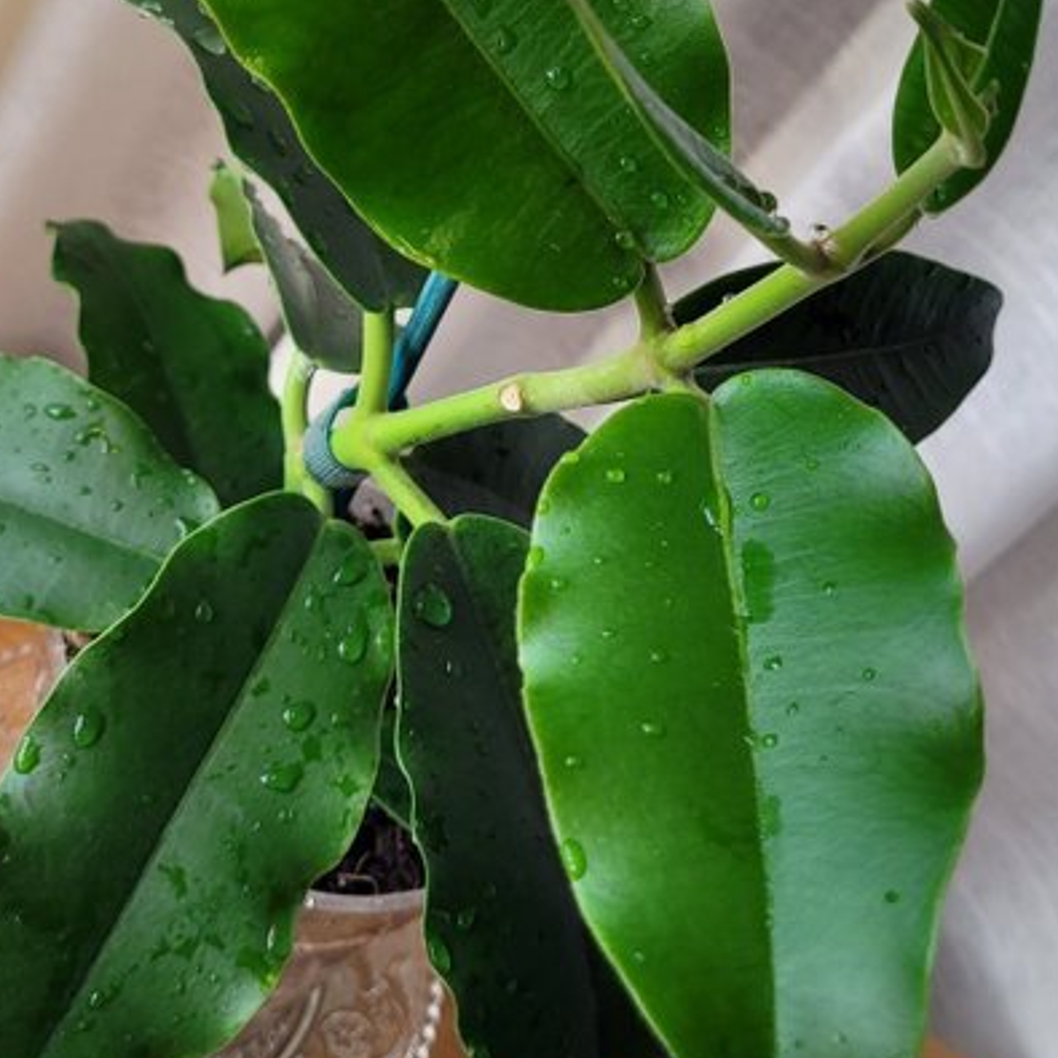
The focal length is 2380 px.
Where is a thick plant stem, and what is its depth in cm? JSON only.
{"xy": [657, 346], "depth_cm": 38.5}
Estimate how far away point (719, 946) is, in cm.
32.1
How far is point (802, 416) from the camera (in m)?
0.36
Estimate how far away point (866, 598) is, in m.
0.34
